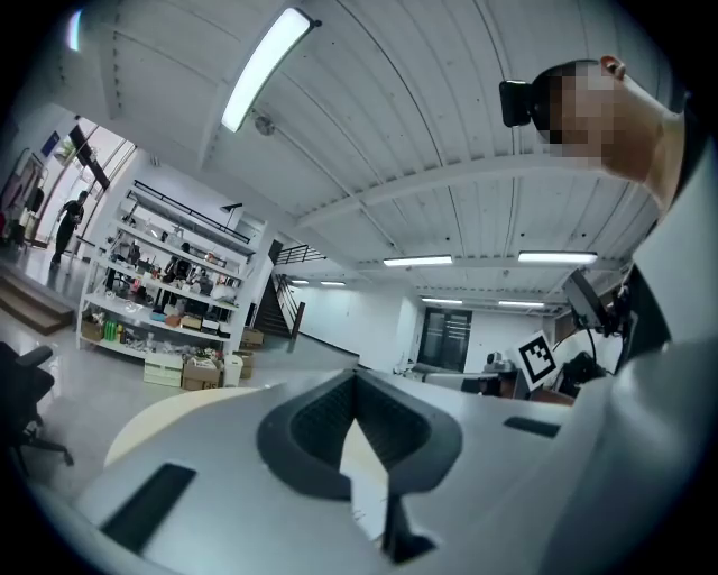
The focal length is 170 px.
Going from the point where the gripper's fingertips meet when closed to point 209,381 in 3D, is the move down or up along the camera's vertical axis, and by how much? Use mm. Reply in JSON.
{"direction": "down", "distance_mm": 1003}

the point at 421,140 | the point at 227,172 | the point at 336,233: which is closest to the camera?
the point at 421,140

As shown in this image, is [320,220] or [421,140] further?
[320,220]

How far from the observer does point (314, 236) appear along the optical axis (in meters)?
3.510

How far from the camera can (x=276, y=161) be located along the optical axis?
5.838ft

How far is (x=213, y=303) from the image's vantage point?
1746 millimetres

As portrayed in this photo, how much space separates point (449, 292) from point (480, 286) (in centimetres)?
95.2

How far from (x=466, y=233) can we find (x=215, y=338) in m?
3.786

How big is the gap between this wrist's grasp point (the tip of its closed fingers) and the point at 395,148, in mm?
1950

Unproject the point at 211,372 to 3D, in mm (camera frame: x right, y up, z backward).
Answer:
(-1615, -952, -1445)

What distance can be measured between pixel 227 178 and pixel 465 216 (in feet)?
11.898

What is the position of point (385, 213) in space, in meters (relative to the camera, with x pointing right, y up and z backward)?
(0.454, 1.118, -2.422)

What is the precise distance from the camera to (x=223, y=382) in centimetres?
157.2

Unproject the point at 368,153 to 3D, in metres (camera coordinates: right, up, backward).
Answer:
(0.139, 1.414, -1.504)

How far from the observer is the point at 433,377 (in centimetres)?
22.5

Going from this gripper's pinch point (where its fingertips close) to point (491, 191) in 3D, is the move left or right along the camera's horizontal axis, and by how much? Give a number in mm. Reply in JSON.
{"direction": "right", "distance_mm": 1527}

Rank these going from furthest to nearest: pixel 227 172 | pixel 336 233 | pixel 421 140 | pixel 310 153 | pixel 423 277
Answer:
pixel 423 277, pixel 336 233, pixel 227 172, pixel 310 153, pixel 421 140

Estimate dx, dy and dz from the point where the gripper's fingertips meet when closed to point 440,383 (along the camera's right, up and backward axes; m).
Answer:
(0.116, -0.087, -0.103)

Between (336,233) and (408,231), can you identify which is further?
(336,233)

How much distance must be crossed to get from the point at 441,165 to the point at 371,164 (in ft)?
2.427

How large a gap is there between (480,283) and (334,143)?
4416 mm

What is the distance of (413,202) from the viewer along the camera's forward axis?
2046 millimetres

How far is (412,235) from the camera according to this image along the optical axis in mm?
2773

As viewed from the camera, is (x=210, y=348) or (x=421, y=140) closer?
(x=421, y=140)

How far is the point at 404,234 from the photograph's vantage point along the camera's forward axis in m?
2.792

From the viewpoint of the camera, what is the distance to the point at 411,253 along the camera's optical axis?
11.113ft

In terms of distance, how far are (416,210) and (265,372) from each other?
3.518m
